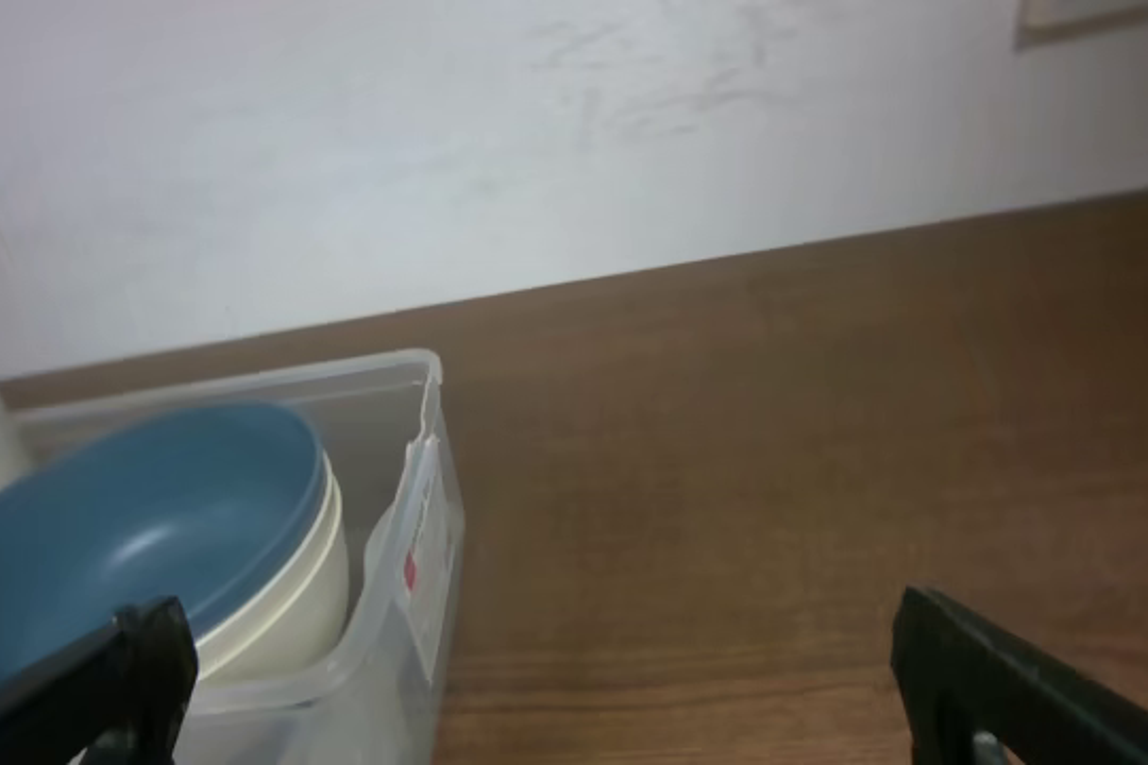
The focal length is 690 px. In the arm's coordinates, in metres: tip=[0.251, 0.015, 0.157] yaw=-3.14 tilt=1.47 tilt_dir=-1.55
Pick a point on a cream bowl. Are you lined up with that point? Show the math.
Cream bowl: pixel (313, 574)
Going straight down, the gripper lands: below the image
Error right in the image ≈ -0.102 m
Error up in the image ≈ 0.123 m
Image right, in the arm's axes = (cos(yaw), sin(yaw)) = (cos(-3.14), sin(-3.14)) = (-1.000, -0.002)
Image up, in the arm's axes = (-sin(yaw), cos(yaw)) = (0.002, -1.000)
Move = error right × image right + error up × image up = -0.102 × (-1.000, -0.002) + 0.123 × (0.002, -1.000) = (0.102, -0.123) m
Target = tip + move = (0.251, 0.015) + (0.102, -0.123) = (0.353, -0.108) m
Length of the move = √(0.102² + (-0.123)²) = 0.160 m
Lined up (within 0.02 m)? 0.160 ≥ 0.02, so no
